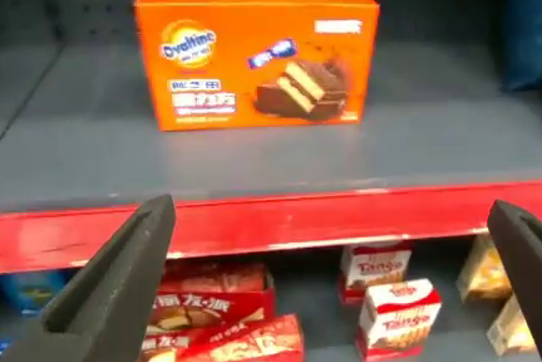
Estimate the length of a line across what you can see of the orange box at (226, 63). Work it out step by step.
True size: about 17.8 cm
Opposite edges: (146, 63), (369, 63)
Apparent size = 369 - 146 = 223 px
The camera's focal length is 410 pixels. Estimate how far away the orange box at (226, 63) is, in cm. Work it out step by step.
Distance = focal length * true size / apparent size = 410 * 17.8 / 223 = 32.7 cm
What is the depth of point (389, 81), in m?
0.46
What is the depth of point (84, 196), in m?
0.29
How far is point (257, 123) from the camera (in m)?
0.36
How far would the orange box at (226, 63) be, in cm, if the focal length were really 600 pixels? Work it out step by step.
Distance = focal length * true size / apparent size = 600 * 17.8 / 223 = 47.9 cm
